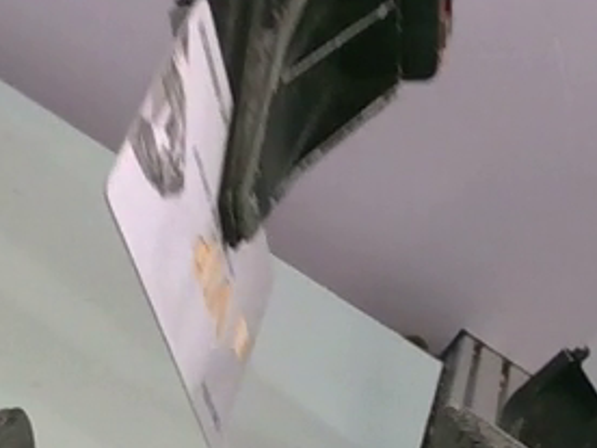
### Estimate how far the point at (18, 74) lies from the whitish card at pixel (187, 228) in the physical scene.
About 72.5cm

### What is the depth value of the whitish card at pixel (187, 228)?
About 18.0cm

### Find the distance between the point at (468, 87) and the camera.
About 77.1cm

